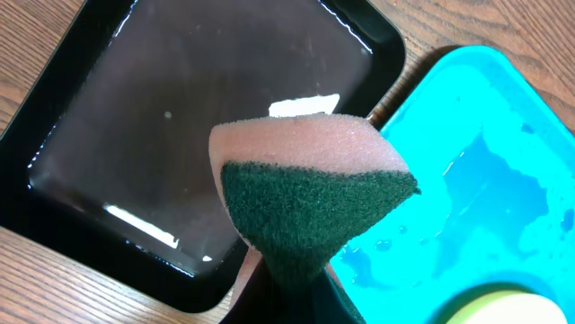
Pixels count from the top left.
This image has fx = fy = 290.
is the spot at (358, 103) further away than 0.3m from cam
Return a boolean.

False

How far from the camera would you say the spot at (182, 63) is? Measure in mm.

Somewhere near 221mm.

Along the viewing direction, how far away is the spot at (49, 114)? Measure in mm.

Its depth is about 206mm.

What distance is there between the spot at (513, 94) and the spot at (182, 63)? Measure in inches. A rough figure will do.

Around 11in, point to point.

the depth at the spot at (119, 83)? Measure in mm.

The depth is 218mm.

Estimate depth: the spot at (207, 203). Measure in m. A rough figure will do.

0.25m, roughly.

